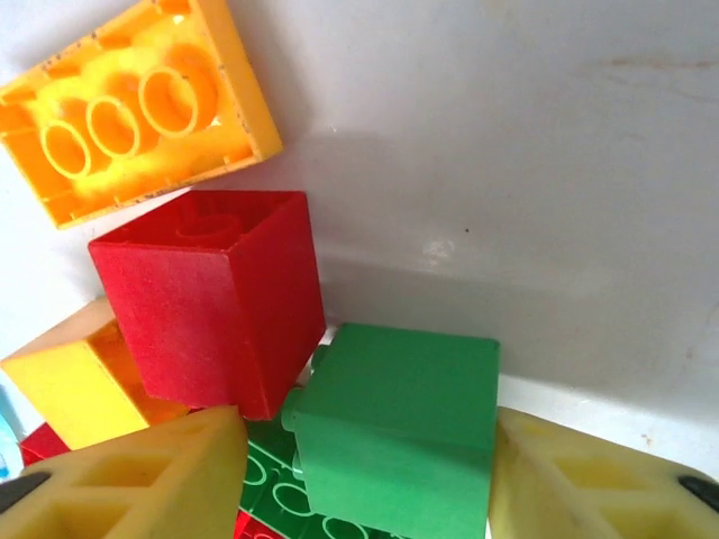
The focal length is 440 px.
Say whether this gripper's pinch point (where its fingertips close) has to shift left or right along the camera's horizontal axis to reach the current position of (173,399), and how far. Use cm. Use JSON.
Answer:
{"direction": "left", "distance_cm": 4.2}

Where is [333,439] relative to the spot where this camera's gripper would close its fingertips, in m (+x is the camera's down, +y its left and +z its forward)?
(-0.001, 0.006, -0.009)

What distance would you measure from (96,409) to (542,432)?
10.4cm

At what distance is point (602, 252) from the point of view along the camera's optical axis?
0.084 metres

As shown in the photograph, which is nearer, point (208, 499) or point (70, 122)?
point (208, 499)

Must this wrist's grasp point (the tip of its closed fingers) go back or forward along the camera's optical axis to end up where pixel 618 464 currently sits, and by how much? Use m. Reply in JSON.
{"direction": "back", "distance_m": 0.026}

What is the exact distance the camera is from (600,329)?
92 millimetres

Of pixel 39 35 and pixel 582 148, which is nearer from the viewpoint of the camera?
pixel 582 148

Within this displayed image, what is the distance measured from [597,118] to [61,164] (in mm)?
113

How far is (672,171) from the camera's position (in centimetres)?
7.5

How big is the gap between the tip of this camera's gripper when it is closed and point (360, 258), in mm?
37

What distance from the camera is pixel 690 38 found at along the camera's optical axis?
66mm

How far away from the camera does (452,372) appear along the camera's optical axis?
0.307ft

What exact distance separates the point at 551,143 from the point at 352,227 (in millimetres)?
43

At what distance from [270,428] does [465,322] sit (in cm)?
5.6

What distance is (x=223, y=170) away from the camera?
0.287 ft

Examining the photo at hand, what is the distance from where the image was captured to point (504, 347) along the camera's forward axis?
101 millimetres

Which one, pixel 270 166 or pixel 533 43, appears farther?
pixel 270 166

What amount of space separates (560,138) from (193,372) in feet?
0.275

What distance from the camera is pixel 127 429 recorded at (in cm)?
10.9

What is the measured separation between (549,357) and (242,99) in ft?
0.276

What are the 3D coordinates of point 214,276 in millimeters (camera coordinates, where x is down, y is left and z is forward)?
(1, 25, 78)

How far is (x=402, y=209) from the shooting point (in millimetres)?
93

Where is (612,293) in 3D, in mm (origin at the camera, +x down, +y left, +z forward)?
(5, -51, 87)

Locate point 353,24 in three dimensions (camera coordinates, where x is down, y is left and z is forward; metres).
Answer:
(-0.044, 0.001, 0.079)
